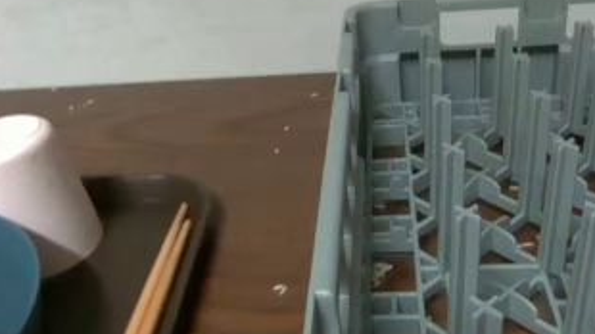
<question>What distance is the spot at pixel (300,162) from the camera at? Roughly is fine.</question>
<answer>48 centimetres</answer>
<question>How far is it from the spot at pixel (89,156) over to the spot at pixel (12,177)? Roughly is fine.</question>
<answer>17 centimetres</answer>
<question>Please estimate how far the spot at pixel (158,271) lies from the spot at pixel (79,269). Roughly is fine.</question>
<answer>6 centimetres</answer>
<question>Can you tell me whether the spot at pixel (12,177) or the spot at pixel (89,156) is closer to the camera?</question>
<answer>the spot at pixel (12,177)</answer>
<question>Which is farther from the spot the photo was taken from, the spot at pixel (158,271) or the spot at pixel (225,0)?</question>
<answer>the spot at pixel (225,0)</answer>
